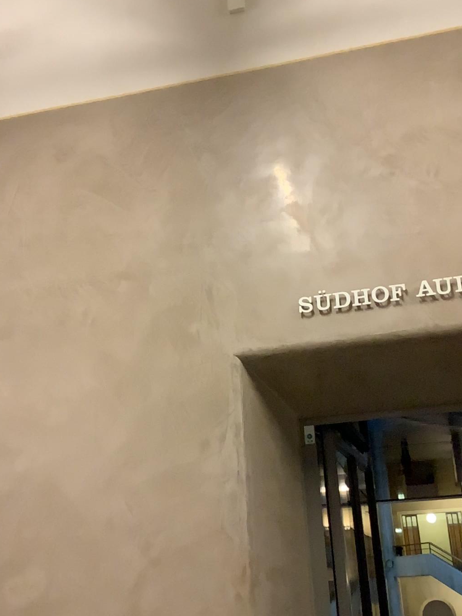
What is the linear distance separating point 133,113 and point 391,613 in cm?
343

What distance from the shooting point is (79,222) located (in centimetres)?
362

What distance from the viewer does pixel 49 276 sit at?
355cm

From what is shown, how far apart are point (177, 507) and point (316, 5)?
256 cm

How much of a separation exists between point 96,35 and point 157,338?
5.97 ft

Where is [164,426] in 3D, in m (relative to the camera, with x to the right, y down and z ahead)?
(-0.29, 0.51, 3.13)

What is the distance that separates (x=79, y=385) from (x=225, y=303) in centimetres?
76

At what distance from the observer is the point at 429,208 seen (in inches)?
124

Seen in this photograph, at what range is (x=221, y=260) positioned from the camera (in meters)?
3.34

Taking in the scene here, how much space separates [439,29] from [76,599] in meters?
3.06

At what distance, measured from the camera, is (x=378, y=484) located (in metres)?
4.81

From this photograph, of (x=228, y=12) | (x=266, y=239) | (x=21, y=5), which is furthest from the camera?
(x=21, y=5)

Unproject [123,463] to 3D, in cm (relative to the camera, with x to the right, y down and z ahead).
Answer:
(-46, 67, 313)

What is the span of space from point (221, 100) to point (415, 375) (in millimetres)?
1667

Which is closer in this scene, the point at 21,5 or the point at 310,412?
the point at 310,412

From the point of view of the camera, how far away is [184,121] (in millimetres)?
3674

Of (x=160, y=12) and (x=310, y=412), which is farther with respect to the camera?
(x=160, y=12)

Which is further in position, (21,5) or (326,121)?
(21,5)

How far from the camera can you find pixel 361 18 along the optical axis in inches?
142

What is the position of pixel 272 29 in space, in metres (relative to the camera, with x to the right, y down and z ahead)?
(0.22, -1.42, 3.72)

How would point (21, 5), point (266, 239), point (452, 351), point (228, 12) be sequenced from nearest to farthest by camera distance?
point (452, 351) < point (266, 239) < point (228, 12) < point (21, 5)

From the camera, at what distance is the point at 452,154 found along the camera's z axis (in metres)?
3.22

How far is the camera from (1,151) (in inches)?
154
